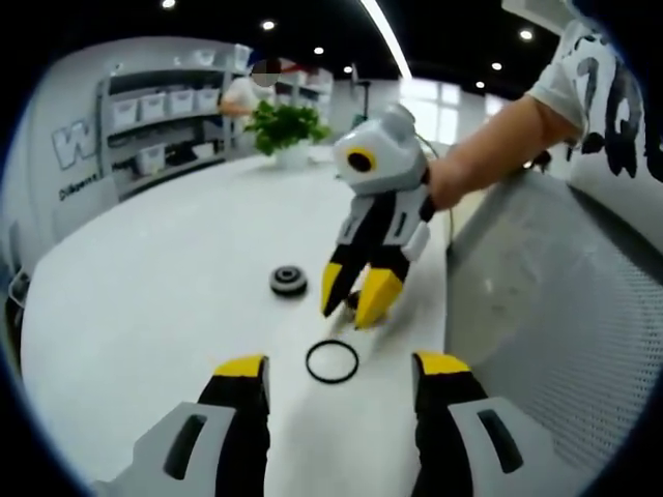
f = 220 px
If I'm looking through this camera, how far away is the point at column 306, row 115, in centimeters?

74.7 cm.

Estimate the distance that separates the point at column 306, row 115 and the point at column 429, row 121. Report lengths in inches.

166.5 in.

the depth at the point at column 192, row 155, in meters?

1.920 m.

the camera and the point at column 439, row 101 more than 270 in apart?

Nope.

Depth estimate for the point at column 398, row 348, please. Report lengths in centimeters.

18.3 cm.

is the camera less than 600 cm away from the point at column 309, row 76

Yep.

